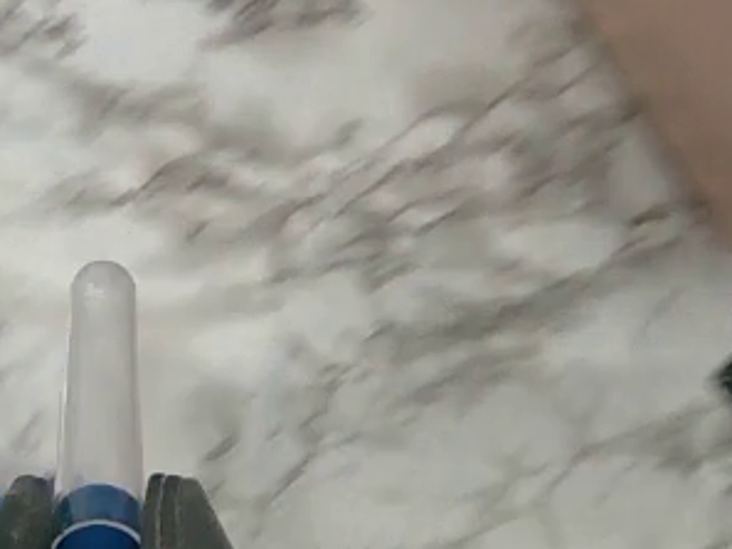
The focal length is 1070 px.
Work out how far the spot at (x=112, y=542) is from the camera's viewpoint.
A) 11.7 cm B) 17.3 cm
A

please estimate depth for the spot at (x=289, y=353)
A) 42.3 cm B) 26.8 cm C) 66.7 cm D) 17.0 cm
A

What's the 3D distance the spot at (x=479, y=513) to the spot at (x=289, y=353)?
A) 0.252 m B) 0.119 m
B

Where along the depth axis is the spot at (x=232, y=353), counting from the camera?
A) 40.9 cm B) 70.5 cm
A

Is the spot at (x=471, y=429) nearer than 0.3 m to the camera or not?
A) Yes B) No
B

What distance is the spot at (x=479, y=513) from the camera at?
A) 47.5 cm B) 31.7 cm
A

